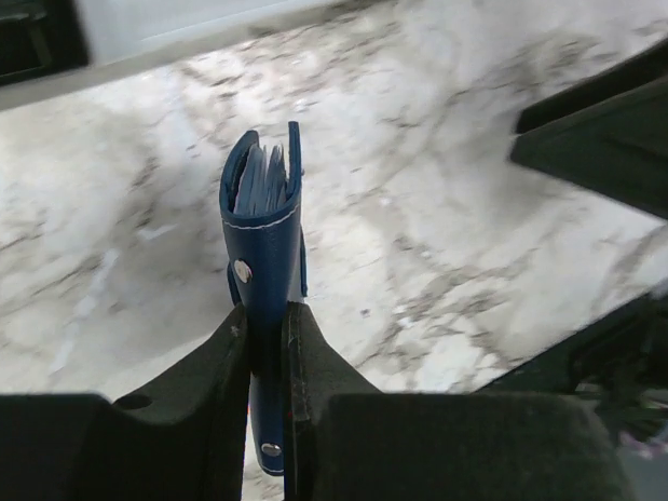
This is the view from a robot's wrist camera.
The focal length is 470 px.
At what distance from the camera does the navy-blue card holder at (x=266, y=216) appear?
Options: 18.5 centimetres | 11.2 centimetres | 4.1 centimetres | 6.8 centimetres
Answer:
11.2 centimetres
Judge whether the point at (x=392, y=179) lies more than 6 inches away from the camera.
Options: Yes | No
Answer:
Yes
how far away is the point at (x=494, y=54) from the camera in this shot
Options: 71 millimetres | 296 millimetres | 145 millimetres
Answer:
296 millimetres
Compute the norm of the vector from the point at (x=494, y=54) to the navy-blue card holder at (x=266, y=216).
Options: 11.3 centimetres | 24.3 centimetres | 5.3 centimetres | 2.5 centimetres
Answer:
24.3 centimetres
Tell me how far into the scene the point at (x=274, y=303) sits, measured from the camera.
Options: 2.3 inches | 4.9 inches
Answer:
4.9 inches
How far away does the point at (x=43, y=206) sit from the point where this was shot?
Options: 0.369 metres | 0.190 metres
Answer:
0.190 metres
